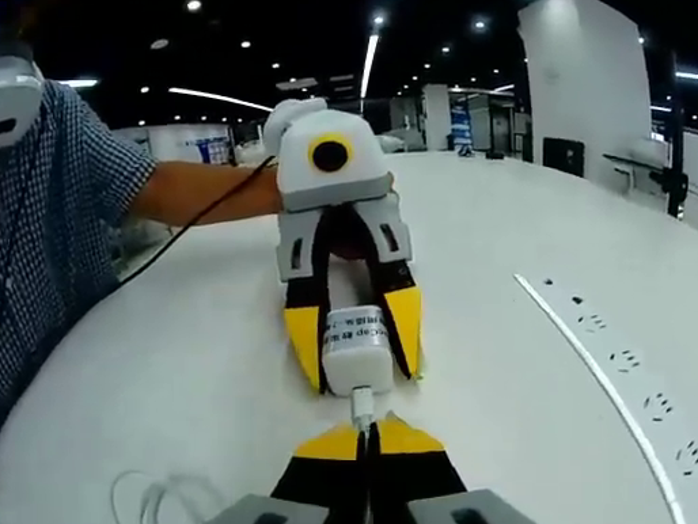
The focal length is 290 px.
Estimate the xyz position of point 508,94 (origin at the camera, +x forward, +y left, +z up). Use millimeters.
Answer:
(4754, -3364, 3744)

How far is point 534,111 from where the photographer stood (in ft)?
7.296

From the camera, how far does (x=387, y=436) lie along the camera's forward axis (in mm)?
89

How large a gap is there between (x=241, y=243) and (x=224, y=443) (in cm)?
33.8

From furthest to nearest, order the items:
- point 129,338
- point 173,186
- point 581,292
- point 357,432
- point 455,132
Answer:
point 455,132 → point 173,186 → point 129,338 → point 581,292 → point 357,432

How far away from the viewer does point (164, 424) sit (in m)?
0.130

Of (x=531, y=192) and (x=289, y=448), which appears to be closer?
(x=289, y=448)

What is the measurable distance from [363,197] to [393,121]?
6.665m

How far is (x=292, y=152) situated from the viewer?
0.517ft

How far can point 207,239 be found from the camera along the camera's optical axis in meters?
0.482

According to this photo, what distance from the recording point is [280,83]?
5.218 metres

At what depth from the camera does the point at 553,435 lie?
0.093 m

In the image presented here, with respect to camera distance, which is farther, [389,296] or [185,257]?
[185,257]

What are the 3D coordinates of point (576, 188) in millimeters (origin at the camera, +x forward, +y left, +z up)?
(562, -590, 209)

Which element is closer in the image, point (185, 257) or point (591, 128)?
point (185, 257)

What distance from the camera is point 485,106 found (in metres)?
5.137

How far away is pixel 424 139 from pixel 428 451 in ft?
22.325

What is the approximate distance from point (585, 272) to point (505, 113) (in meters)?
6.543

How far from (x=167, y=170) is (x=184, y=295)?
161 mm

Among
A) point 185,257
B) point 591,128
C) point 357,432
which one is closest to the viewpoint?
point 357,432

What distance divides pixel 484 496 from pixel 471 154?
4.864 ft

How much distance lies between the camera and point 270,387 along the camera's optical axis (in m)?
0.157

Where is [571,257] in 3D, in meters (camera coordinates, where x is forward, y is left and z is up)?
(0.246, -0.242, 0.010)
